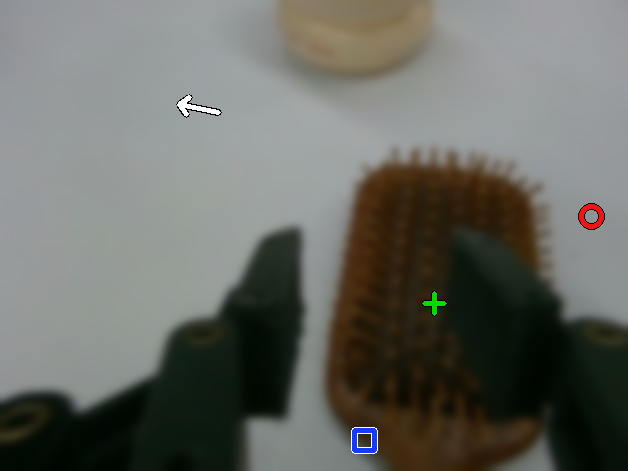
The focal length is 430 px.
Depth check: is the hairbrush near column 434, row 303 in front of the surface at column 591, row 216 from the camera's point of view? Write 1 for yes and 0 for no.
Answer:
1
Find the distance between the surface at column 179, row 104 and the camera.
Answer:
0.270 m
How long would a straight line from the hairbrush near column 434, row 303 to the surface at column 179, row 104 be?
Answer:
0.198 m
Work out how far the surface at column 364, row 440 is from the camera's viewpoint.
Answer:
0.155 m
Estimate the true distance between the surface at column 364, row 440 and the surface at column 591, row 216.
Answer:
0.156 m
